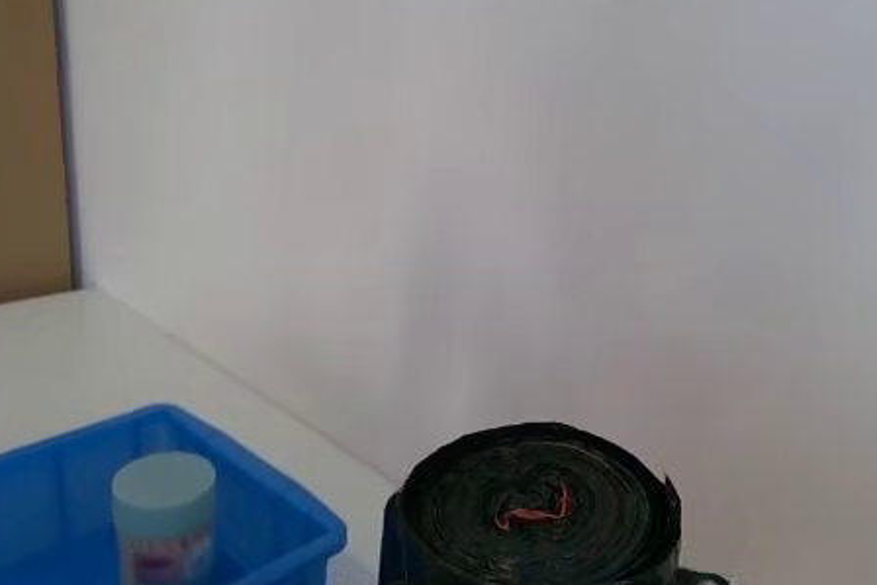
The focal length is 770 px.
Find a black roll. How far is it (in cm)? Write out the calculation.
Pixel: (537, 529)
Endpoints: (406, 565), (676, 565)
Size in the image = 676 - 406 = 270 px
Real size ≈ 4.1 cm
Distance from the camera = focal length × real size / size in the image = 770 × 4.1 / 270 = 11.7 cm
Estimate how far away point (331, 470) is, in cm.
56.1
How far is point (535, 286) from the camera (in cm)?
44.2
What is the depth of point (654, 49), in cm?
36.9
